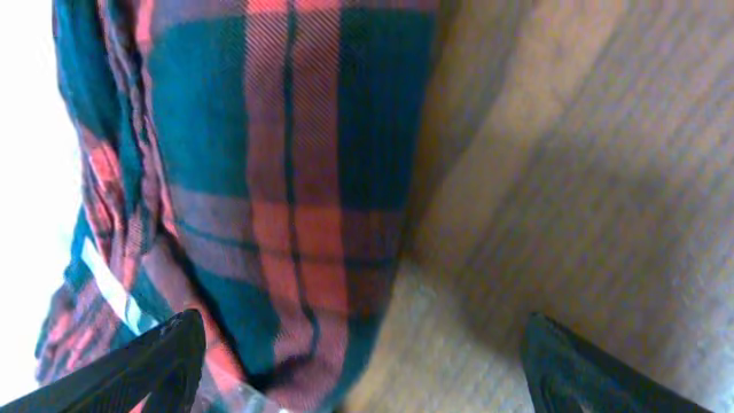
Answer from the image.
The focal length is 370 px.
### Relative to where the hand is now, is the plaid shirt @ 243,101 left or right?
Left.

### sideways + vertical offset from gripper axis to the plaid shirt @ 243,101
3.3 cm left and 5.4 cm up.

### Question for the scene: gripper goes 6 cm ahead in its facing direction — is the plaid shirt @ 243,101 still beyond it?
No.

